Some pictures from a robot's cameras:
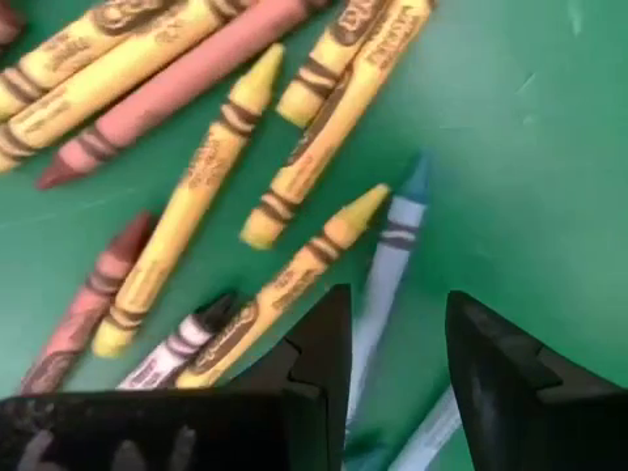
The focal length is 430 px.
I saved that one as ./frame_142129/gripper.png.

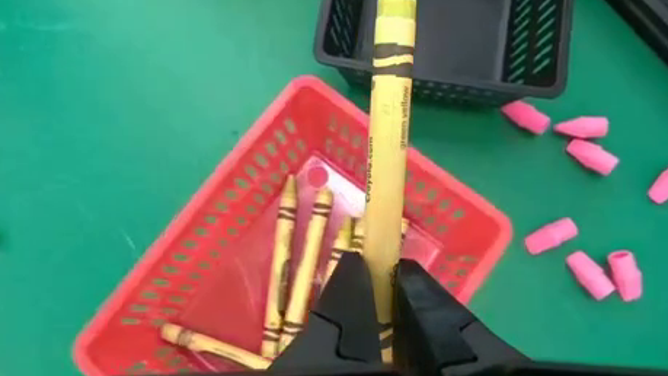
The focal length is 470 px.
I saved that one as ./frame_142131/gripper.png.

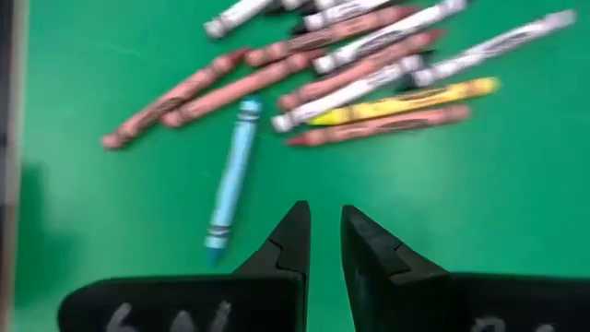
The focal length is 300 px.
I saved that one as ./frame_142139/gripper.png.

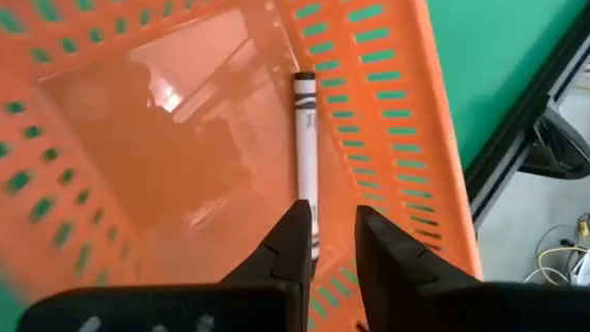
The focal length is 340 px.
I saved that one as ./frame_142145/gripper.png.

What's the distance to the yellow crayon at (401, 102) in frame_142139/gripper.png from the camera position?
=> 15.1 centimetres.
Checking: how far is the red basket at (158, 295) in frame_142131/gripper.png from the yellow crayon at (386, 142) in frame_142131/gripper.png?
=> 15.4 centimetres.
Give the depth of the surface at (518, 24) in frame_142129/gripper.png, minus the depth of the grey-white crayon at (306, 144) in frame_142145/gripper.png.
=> -5.9 centimetres.
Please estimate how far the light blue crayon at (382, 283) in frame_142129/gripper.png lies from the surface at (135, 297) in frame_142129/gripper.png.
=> 6.3 centimetres.
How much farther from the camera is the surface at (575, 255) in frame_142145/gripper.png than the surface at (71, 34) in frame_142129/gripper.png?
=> 218.7 centimetres.
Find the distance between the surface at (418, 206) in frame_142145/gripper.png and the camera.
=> 14.9 centimetres.
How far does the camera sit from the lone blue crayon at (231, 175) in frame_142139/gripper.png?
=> 15.4 centimetres.
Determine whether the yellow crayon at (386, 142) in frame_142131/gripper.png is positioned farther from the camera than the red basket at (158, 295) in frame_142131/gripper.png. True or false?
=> False.
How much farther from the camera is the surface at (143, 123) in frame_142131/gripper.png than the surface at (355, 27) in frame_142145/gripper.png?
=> 14.5 centimetres.
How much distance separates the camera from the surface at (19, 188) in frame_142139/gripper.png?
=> 16.6 centimetres.
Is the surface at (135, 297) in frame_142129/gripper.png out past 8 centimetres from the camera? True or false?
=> True.
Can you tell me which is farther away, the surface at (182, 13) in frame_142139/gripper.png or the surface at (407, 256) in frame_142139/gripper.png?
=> The surface at (182, 13) in frame_142139/gripper.png.
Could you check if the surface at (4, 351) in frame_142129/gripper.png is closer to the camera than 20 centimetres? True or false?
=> True.
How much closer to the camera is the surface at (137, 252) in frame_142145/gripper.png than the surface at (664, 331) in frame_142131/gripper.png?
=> 10.8 centimetres.
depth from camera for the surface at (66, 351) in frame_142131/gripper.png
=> 24.1 centimetres.
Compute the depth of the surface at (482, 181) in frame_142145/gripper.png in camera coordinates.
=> 22.1 centimetres.
